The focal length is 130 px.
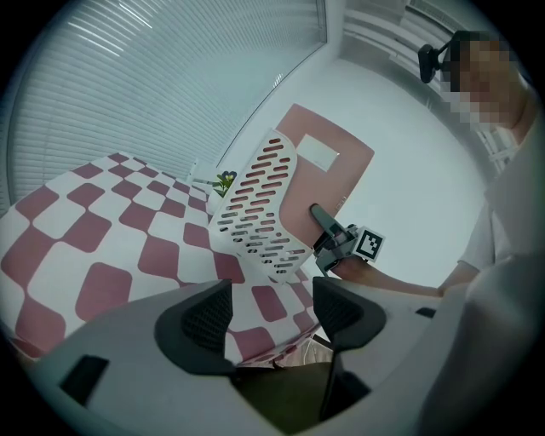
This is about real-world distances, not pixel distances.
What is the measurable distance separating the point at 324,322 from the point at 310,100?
1307 mm

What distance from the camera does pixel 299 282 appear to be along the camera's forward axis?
0.381m

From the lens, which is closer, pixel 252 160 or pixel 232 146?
pixel 252 160

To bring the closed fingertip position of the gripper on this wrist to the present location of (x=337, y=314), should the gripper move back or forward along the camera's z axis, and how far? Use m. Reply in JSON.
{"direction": "back", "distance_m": 0.051}

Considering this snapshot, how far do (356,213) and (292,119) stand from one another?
774mm

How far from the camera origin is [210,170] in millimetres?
739

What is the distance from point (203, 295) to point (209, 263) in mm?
207

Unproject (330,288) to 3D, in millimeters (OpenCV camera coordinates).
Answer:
(35, 43, 69)

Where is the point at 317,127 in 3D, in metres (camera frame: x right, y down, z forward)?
(0.102, -0.207, 0.252)

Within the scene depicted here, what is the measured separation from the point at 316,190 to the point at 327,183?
0.030 metres

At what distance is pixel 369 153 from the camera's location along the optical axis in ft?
0.787

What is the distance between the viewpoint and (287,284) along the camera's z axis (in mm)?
332

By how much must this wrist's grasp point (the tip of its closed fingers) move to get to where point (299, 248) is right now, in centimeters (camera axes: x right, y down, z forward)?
(5.6, 2.1, 19.1)

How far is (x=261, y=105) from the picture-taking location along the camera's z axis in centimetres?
71.9

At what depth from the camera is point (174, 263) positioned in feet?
0.596

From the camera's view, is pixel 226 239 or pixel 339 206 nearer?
pixel 339 206

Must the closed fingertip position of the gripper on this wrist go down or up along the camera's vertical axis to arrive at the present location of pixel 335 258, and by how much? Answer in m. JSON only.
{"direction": "down", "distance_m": 0.042}

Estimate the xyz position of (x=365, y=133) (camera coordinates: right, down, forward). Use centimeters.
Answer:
(71.4, -64.8, 75.8)

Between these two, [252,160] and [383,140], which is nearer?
[252,160]

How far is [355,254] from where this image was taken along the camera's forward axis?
9.63 inches

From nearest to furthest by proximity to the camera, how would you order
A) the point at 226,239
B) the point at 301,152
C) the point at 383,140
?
the point at 301,152 → the point at 226,239 → the point at 383,140

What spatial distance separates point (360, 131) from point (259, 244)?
1.108 metres

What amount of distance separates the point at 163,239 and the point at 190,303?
9.18 inches

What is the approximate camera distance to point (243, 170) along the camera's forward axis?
0.289 metres

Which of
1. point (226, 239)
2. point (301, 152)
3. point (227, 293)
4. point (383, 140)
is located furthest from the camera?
point (383, 140)

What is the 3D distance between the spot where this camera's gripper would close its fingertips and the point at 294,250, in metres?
0.201

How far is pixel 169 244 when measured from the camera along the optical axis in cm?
20.6
